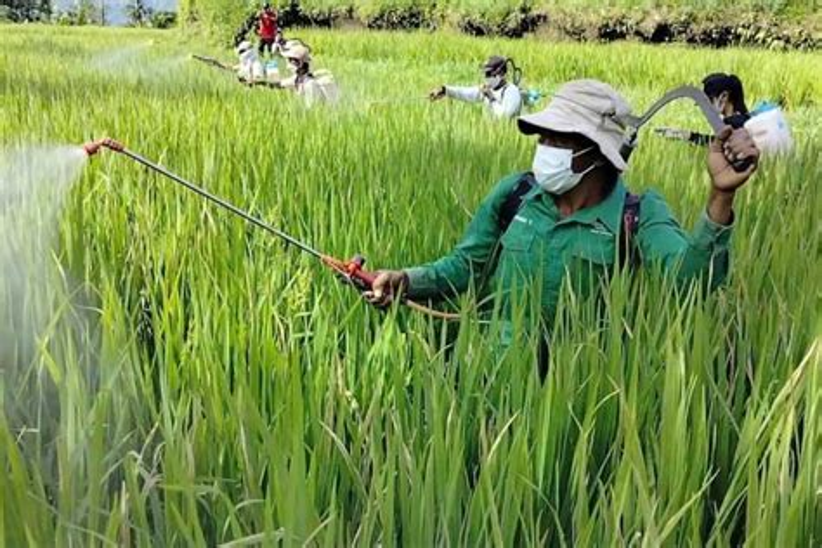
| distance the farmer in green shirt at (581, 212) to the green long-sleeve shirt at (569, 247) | 0.3 ft |
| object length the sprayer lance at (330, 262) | 3.4 ft |
